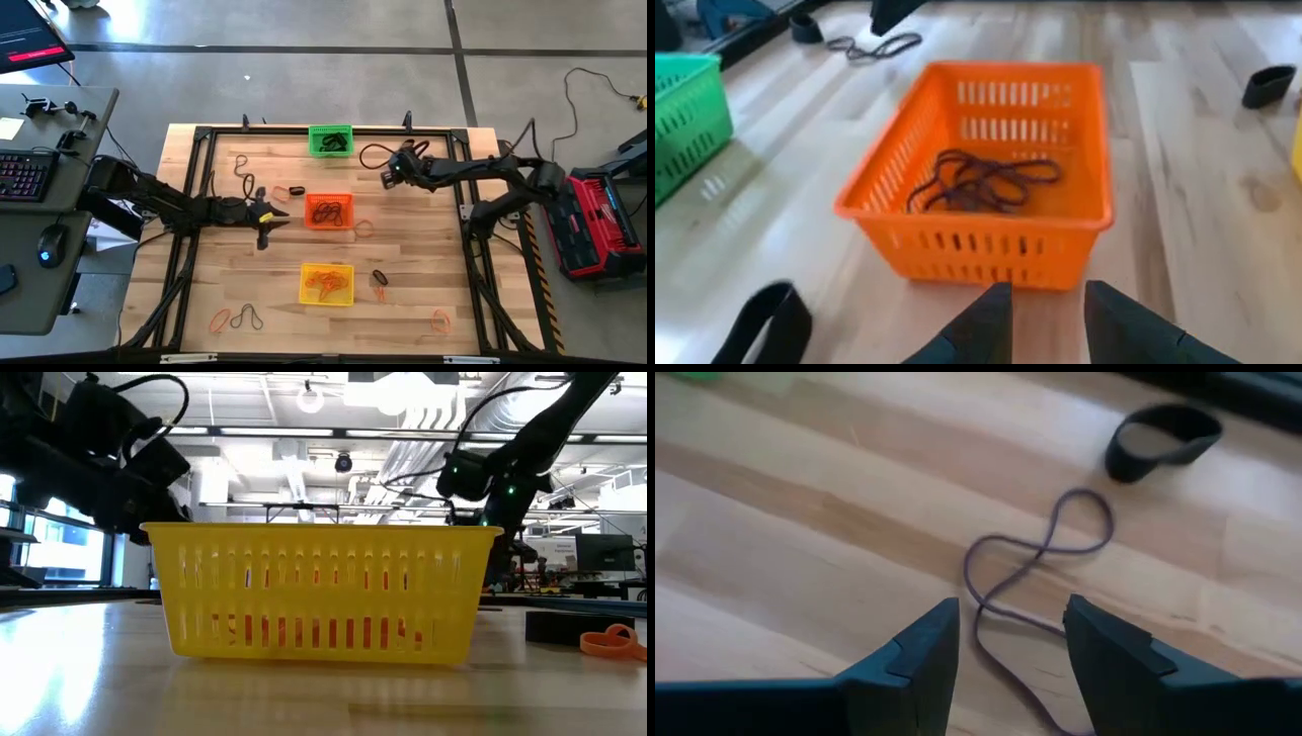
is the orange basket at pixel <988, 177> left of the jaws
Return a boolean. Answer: true
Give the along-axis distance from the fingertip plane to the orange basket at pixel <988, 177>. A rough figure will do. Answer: ~16 centimetres
